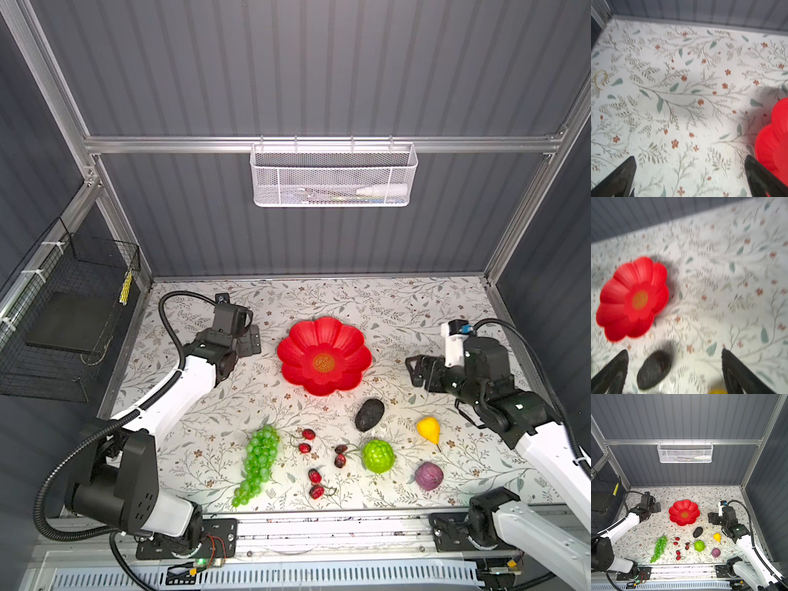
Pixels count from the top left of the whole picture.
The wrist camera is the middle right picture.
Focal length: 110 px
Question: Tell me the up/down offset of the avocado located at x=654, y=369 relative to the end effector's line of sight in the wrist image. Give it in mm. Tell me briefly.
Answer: Offset is 145 mm down.

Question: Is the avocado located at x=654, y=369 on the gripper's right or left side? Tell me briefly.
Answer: I'm going with left.

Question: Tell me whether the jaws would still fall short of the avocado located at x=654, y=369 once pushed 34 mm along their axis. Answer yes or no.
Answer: Yes

